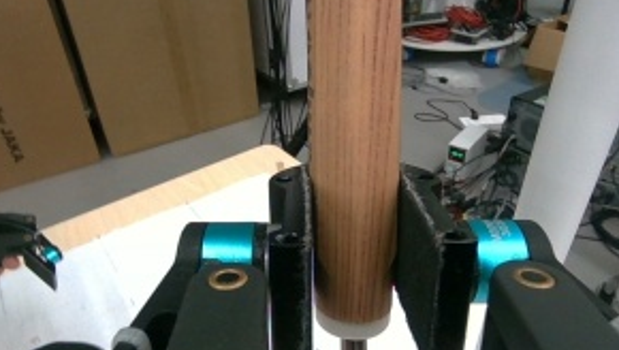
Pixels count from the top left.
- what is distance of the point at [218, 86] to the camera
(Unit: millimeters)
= 2136
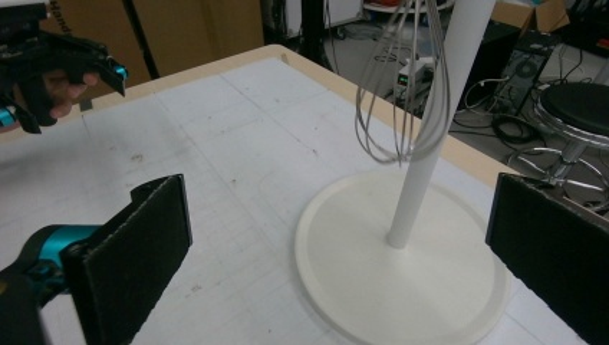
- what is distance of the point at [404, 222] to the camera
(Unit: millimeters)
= 284
